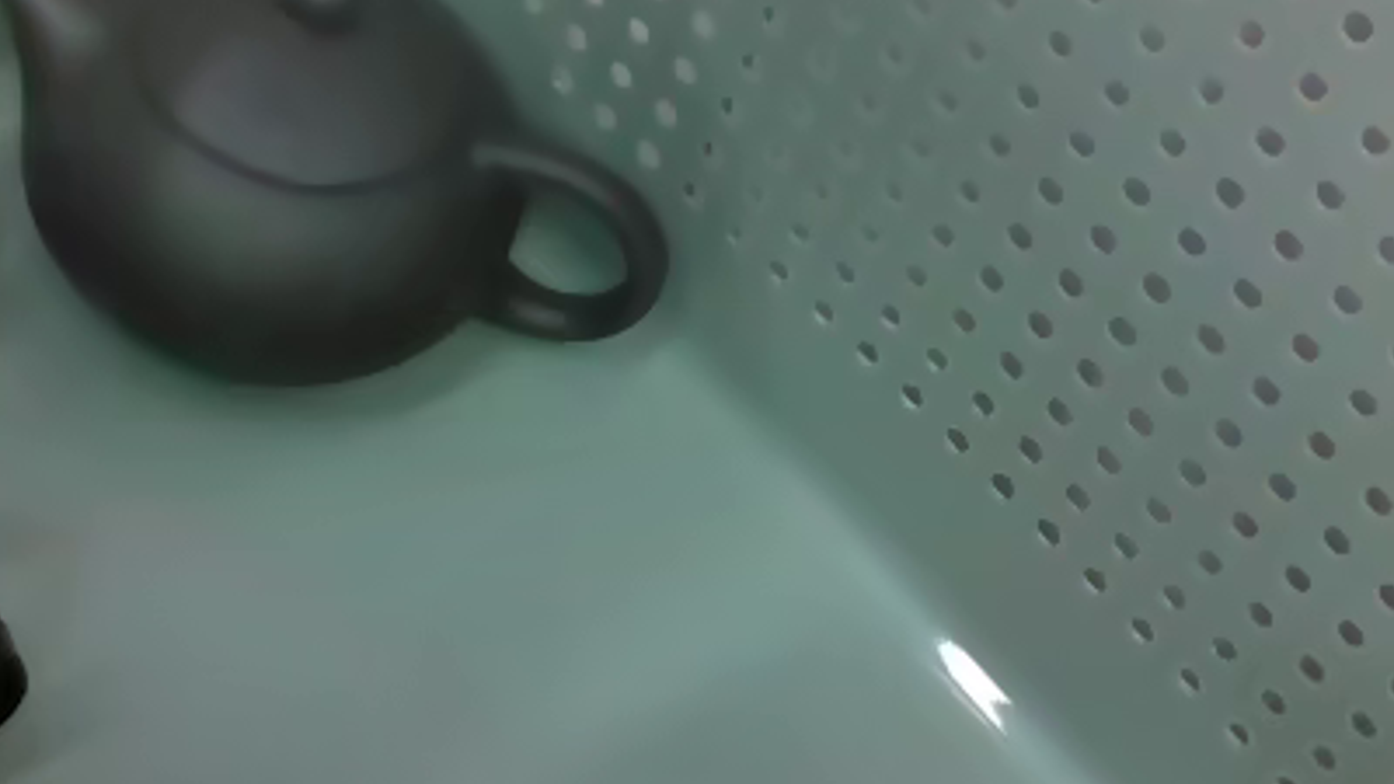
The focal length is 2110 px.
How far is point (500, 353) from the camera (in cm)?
37.1
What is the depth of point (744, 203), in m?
0.35
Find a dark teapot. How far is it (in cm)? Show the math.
Location: (280, 172)
Edge pixels: (24, 164), (557, 149)
Size in the image = √((557 − 24)² + (164 − 149)²) = 533 px
True size ≈ 8.5 cm
Depth = focal length × true size / size in the image = 2110 × 8.5 / 533 = 33.6 cm
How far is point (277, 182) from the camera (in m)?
0.32
